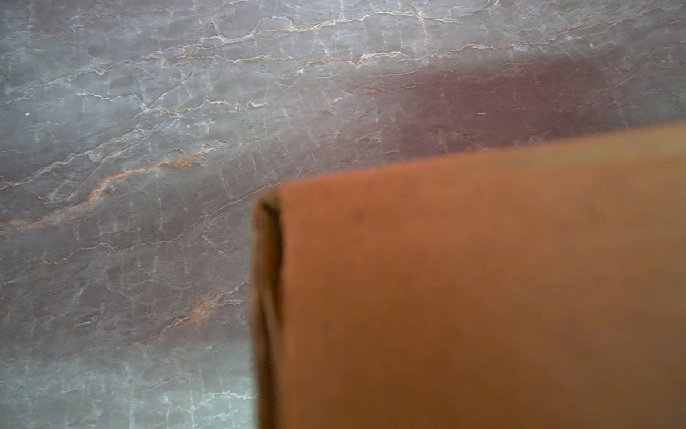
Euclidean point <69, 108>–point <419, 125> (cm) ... 27
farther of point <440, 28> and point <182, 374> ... point <440, 28>
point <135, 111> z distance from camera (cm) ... 19
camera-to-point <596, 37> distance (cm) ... 20
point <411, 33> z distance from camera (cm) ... 20
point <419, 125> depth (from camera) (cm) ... 18
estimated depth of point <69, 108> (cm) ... 19
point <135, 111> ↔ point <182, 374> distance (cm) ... 18
